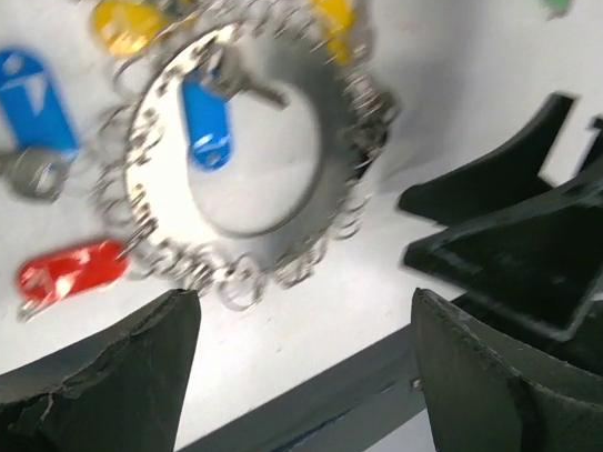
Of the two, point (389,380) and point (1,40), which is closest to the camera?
Point (1,40)
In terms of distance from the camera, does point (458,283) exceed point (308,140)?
No
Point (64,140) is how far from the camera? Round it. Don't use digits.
Twenty centimetres
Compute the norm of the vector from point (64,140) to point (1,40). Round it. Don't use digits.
Four centimetres
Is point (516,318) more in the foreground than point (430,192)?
Yes
